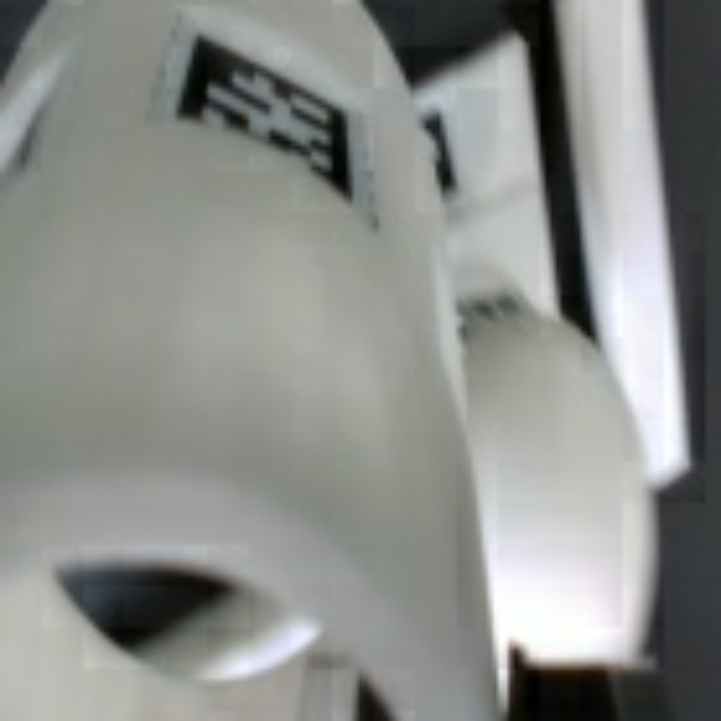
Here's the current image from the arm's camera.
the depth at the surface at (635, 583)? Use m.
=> That's 0.189 metres.
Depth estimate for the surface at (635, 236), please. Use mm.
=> The camera is 285 millimetres from the surface at (635, 236).
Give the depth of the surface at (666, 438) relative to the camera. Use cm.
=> 30.2 centimetres or so.
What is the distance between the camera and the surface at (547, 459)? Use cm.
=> Around 18.7 centimetres.
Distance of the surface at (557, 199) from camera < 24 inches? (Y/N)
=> Y.
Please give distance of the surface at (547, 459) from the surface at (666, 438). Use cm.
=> About 13.5 centimetres, straight-line.
